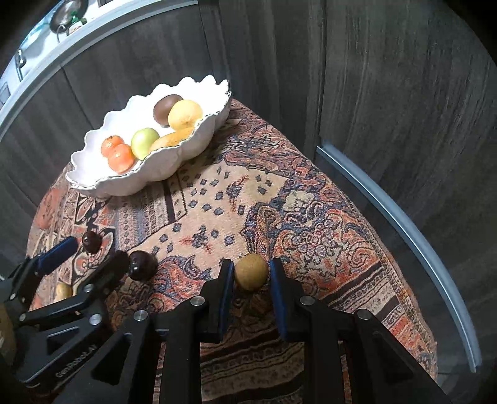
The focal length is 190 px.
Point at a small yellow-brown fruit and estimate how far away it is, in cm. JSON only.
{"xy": [251, 272], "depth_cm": 10.6}
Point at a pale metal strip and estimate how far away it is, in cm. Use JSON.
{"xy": [403, 230], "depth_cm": 21.7}
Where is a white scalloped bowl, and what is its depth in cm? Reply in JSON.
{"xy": [174, 162], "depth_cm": 17.9}
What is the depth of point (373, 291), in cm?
12.8
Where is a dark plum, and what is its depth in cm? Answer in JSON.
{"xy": [142, 265], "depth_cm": 14.7}
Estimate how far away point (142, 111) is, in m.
0.300
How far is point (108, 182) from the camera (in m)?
0.148
